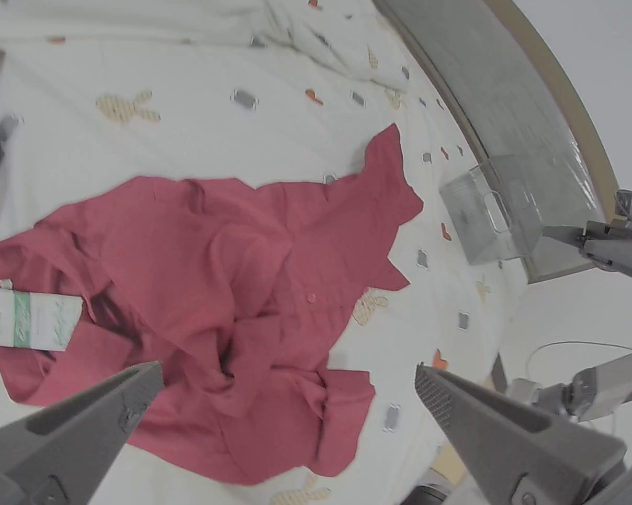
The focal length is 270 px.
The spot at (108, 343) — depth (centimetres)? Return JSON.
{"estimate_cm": 17.6}
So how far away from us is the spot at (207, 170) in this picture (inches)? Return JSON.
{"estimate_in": 12.2}
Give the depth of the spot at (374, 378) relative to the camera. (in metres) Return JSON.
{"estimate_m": 0.377}
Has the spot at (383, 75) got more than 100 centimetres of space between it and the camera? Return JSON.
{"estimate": false}
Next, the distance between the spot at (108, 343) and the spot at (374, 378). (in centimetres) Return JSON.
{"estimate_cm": 34.1}
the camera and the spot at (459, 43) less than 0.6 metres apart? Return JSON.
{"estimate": false}
